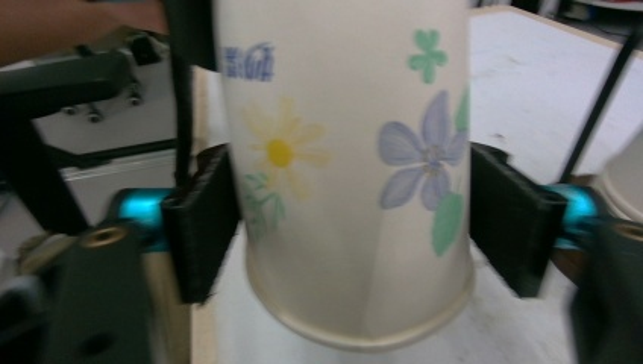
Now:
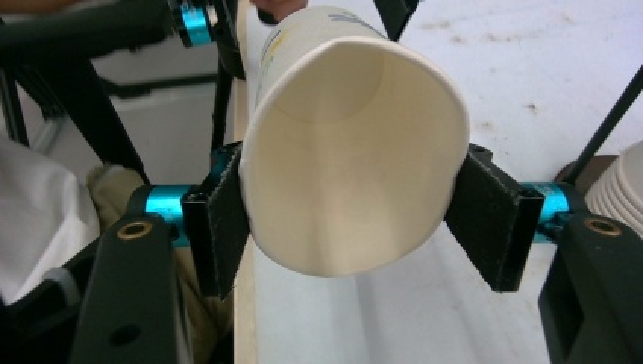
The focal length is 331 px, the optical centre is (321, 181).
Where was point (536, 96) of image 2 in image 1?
[500, 126]
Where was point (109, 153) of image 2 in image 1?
[54, 224]
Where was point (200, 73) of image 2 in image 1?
[161, 140]
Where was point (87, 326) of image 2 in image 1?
on the gripper
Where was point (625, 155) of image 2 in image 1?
[608, 169]
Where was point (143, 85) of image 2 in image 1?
[102, 154]
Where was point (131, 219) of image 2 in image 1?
on the gripper
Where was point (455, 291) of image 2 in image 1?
[461, 340]
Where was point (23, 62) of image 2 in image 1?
out of view
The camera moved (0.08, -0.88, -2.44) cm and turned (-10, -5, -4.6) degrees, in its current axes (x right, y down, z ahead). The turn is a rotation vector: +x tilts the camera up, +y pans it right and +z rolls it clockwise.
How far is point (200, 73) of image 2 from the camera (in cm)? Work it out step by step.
In image 1: (161, 140)
Lens distortion: small
With the camera's turn undone = (161, 140) rotated by (10, 5, 4.6) degrees = (196, 70)
Disparity in x = 196 - 200 = -4 px, too small to triangulate
Estimated depth: about 152.1 cm
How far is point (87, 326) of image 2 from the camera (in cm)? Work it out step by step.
In image 1: it moves with the camera, so can't triangulate
Estimated depth: about 4.7 cm
